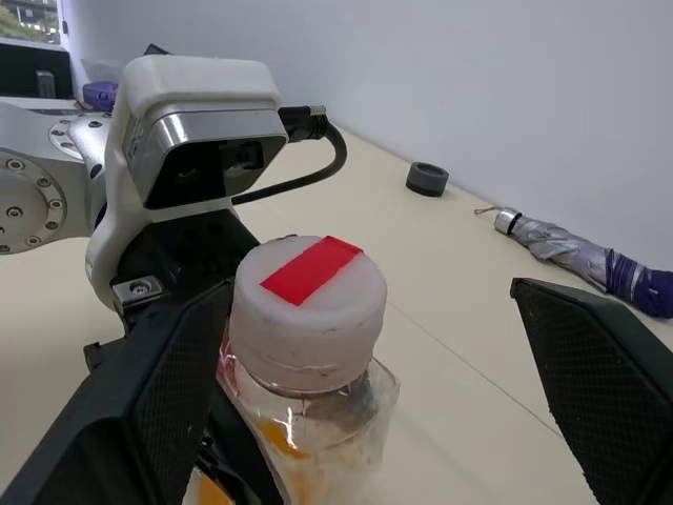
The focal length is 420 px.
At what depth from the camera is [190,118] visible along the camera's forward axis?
11.1 centimetres

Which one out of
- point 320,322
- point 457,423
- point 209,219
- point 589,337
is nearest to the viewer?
point 589,337

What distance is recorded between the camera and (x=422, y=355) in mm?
343

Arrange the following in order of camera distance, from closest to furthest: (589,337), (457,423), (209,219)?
(589,337)
(209,219)
(457,423)

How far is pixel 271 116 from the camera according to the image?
0.13 meters

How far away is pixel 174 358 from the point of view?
6.9 centimetres

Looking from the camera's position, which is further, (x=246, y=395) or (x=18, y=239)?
(x=18, y=239)

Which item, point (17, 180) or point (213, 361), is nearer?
point (213, 361)

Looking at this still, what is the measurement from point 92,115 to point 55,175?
39 millimetres

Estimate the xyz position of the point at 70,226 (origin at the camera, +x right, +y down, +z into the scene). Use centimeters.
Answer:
(-12.5, -1.3, 19.9)

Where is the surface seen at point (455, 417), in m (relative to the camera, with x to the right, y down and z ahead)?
(0.089, 0.115, 0.294)

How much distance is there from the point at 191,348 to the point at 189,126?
62mm

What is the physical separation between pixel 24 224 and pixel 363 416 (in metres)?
0.17

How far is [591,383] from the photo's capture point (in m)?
0.07

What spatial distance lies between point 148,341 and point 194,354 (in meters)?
0.01

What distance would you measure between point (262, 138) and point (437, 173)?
1.966ft

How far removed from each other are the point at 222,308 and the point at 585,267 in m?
0.54

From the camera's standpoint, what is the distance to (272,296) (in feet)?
0.33

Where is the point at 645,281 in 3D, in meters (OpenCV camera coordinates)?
(0.364, 0.031, 0.474)

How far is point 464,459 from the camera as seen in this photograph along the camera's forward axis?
0.27 m

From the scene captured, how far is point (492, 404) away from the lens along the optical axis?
1.023 ft

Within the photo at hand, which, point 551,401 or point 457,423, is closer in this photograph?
point 551,401

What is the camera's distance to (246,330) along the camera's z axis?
4.03 inches
